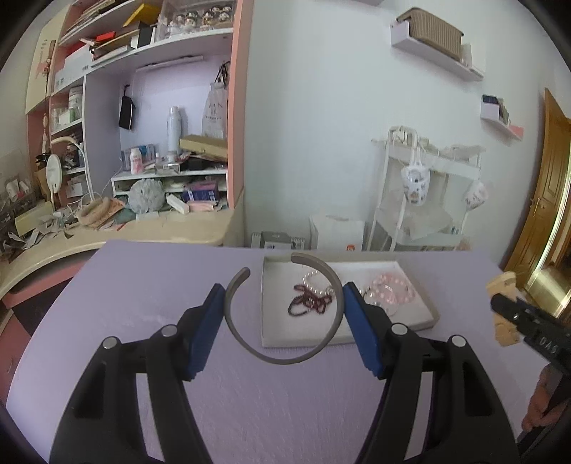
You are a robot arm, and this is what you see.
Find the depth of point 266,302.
34.6 cm
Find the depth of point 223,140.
73.2 cm
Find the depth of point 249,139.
81.6 cm
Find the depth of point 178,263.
41.7 cm
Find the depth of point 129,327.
26.4 cm
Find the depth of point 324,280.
40.7 cm
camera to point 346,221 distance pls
95.9 cm
